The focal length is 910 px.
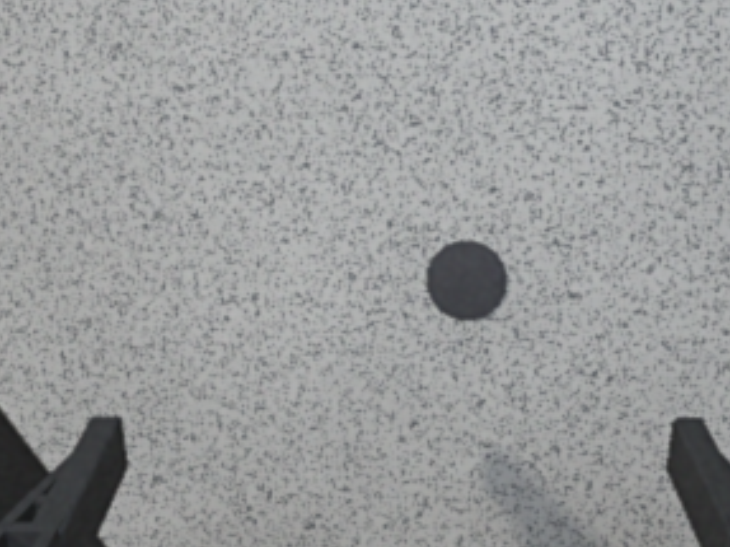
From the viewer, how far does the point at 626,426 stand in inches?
10.91

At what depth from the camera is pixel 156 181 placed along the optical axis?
0.980 feet

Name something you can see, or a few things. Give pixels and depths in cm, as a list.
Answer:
- coin [466, 281]: 27.9 cm

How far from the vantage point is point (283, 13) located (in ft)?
0.920

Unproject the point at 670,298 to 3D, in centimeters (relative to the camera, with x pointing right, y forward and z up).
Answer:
(9.1, 26.8, -0.8)

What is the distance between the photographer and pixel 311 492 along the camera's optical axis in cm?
30.4

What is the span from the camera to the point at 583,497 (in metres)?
0.284

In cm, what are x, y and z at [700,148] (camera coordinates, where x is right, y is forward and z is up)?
(9.8, 25.9, 3.6)

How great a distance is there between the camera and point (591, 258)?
0.271m

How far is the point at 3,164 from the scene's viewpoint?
1.016 ft

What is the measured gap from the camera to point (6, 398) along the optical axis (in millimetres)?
324
